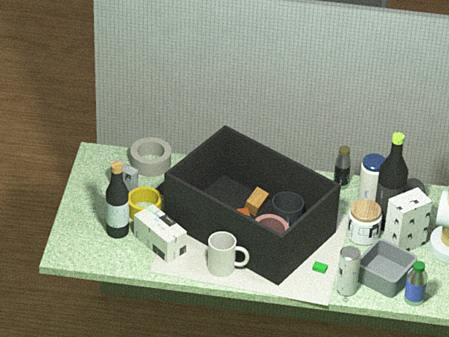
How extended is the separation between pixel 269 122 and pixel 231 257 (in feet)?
2.340

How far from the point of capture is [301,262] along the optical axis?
4121 mm

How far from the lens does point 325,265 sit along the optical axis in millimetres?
4109

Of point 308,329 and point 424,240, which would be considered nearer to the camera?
point 424,240

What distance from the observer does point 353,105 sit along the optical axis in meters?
4.568

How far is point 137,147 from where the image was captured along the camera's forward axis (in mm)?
4392

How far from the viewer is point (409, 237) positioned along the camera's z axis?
414.6 cm

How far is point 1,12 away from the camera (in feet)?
20.981

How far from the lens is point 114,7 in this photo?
175.82 inches

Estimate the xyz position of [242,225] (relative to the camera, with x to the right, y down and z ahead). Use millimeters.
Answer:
(45, 143, 4029)

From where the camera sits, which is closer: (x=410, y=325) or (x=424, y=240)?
(x=424, y=240)

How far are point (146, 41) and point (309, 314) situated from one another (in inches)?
45.50

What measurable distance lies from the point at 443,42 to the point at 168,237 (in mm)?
962

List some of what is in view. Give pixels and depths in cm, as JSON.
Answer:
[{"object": "block", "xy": [256, 201], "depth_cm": 423.6}]

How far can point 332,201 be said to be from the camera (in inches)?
162.16

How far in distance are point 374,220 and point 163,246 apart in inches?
21.79

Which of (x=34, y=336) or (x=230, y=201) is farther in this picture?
(x=34, y=336)

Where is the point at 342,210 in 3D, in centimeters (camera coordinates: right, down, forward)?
(32.0, 11.3, 429.6)
